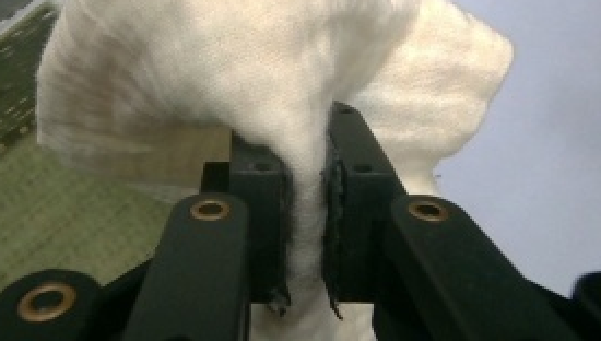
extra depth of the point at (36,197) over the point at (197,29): 337 millimetres
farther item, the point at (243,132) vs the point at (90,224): The point at (90,224)
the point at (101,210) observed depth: 428 millimetres
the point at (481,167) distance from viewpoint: 453 millimetres
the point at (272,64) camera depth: 93 millimetres
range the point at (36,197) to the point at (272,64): 418 millimetres
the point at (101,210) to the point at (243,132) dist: 378 millimetres
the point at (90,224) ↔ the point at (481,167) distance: 366 millimetres
